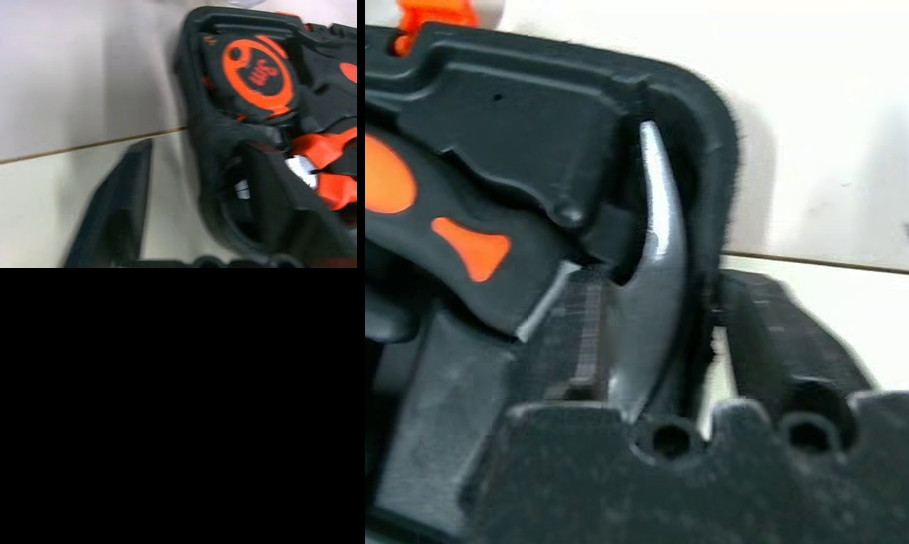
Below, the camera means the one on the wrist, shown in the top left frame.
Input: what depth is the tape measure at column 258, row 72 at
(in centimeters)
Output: ~11.9 cm
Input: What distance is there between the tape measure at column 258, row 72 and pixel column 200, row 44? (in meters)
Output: ~0.035 m
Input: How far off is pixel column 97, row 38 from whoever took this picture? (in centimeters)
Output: ~11.9 cm
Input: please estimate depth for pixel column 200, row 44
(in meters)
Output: ~0.119 m
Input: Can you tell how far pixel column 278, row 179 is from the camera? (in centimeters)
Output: ~7.2 cm
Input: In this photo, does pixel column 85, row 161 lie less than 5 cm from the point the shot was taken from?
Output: no
